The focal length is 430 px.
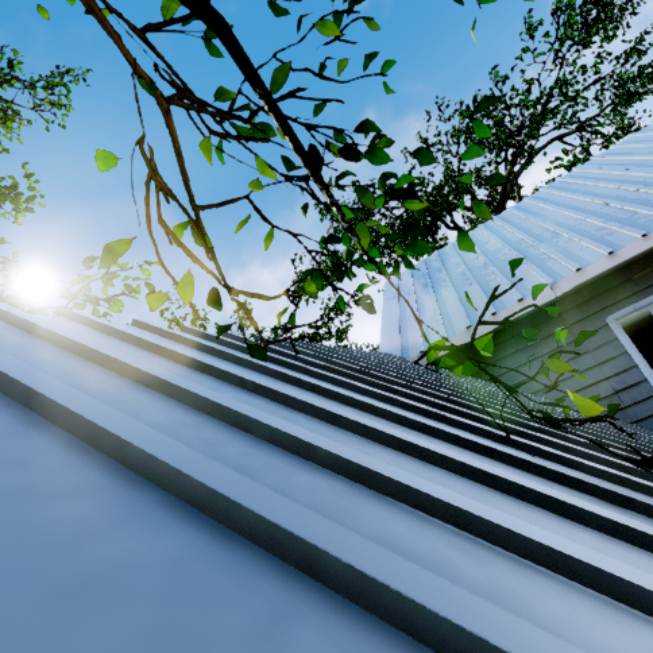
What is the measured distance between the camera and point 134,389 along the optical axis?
145 centimetres

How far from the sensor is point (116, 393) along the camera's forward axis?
1353 mm

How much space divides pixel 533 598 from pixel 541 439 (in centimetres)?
205

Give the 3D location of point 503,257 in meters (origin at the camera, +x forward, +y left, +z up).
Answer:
(9.58, -3.91, 1.57)

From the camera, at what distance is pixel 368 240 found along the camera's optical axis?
7.52 ft

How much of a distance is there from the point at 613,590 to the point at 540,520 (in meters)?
0.37

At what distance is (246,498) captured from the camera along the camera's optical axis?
2.62 feet

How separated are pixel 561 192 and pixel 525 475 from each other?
440 inches

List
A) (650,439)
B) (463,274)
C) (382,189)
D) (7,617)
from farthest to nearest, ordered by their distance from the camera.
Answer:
(463,274), (650,439), (382,189), (7,617)

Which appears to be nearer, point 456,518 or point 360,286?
point 456,518

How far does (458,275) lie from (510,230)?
1945mm

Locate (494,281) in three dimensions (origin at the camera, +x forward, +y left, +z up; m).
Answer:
(8.72, -3.36, 0.94)

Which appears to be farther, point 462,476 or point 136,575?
point 462,476

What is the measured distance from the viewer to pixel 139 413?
1230 millimetres

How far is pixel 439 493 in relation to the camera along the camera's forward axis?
1.13 meters

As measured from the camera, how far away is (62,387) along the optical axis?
1.10 meters

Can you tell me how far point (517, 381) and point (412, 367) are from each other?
2833 mm

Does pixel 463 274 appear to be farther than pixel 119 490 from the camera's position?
Yes

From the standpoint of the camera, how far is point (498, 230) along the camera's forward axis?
1158 cm

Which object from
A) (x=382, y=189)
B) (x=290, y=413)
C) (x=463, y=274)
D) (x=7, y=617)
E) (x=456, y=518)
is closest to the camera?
(x=7, y=617)

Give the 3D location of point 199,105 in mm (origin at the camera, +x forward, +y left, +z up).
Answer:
(2093, 641, 1113)

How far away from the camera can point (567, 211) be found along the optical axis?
374 inches

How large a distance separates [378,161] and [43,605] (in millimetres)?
2277
